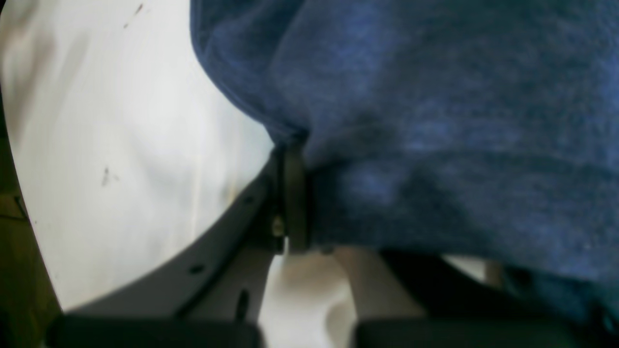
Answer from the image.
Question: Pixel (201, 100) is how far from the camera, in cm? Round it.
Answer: 16 cm

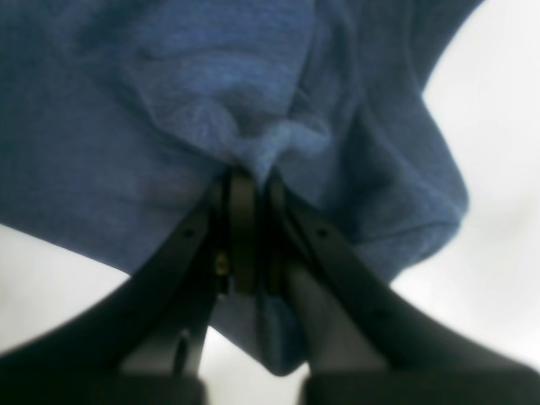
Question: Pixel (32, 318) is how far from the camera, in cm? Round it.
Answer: 18 cm

